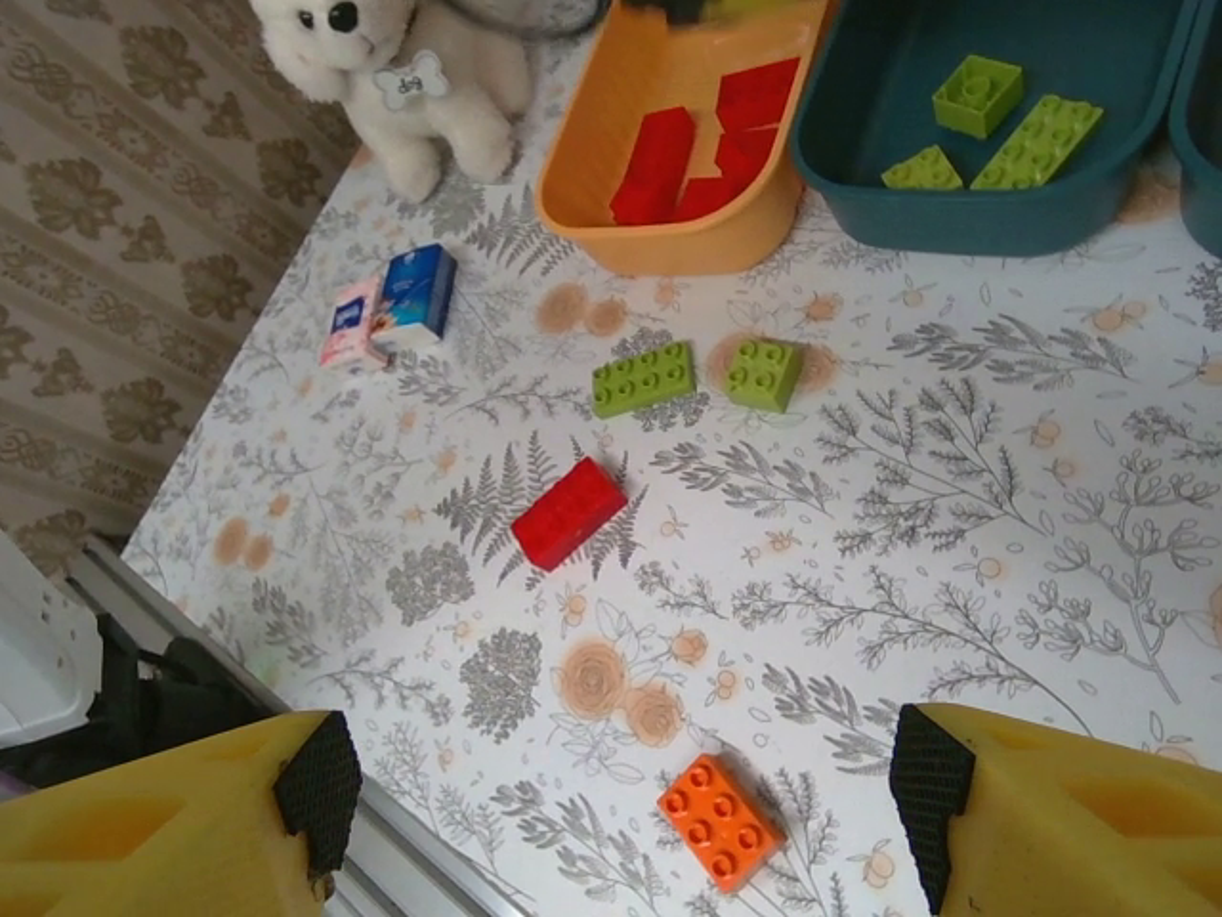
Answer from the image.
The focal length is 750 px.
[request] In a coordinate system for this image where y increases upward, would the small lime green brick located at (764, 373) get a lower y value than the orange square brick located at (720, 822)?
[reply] no
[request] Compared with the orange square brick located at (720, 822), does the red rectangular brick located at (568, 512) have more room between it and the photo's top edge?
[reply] no
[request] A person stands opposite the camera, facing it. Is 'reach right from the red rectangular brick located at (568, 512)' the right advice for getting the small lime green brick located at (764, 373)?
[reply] no
